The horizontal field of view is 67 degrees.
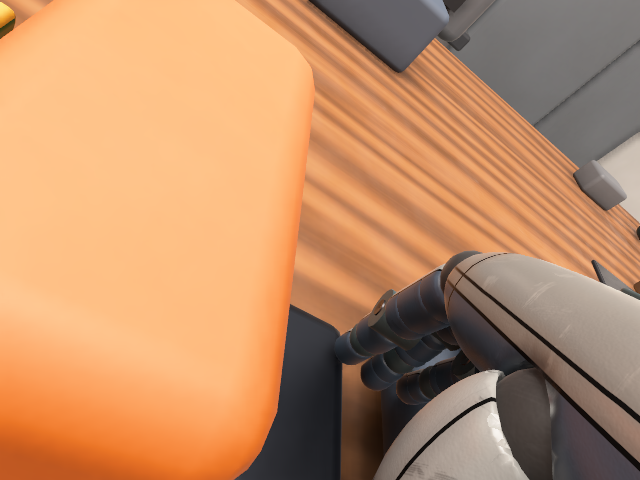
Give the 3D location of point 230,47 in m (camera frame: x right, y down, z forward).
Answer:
(-0.016, -0.035, 0.088)

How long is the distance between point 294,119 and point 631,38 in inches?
76.49

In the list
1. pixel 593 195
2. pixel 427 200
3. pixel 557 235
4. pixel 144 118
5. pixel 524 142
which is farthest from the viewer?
pixel 593 195

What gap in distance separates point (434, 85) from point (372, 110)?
259mm

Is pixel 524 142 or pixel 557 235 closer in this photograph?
pixel 557 235

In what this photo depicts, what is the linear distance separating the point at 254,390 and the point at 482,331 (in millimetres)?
60

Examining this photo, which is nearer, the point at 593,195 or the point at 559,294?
the point at 559,294

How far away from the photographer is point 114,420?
1.67 inches

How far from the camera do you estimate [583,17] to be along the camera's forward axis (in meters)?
1.559

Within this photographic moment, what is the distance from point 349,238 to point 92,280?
0.281 m

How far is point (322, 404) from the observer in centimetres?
18.6

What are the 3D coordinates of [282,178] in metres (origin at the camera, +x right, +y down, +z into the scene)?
(-0.006, -0.010, 0.075)

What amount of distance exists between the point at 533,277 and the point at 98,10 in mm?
89

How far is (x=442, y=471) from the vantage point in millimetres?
75

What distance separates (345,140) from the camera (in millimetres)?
405

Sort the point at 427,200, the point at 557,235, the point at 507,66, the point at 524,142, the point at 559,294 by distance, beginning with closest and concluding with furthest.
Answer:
the point at 559,294 → the point at 427,200 → the point at 557,235 → the point at 524,142 → the point at 507,66

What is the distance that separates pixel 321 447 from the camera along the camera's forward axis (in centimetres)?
17.4

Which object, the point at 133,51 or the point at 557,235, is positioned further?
the point at 557,235

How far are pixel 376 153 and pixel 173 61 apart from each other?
0.367m

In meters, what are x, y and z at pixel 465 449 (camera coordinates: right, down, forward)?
(0.023, 0.032, 0.074)

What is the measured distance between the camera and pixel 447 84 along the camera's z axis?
0.752 meters

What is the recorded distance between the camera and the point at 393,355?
0.192m

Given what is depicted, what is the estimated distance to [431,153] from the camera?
20.54 inches
